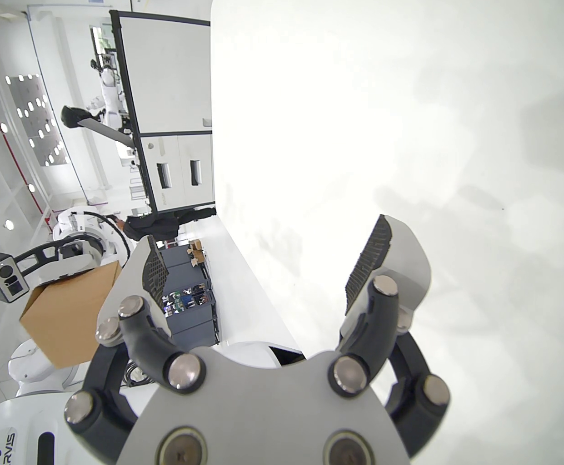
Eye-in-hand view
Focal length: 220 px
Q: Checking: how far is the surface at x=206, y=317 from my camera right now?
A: 437.7 cm
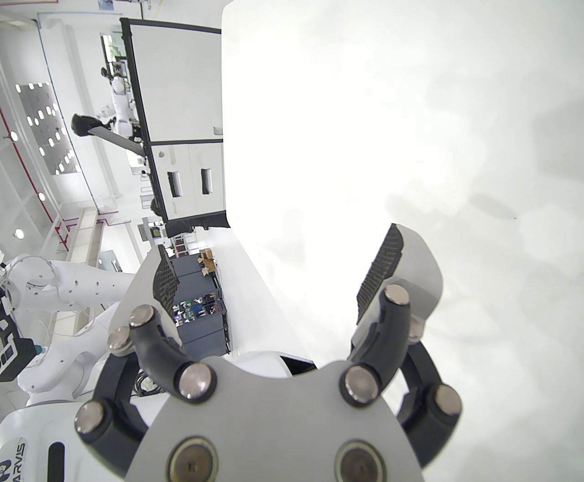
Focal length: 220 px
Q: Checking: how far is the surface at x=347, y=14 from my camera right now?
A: 20.7 cm
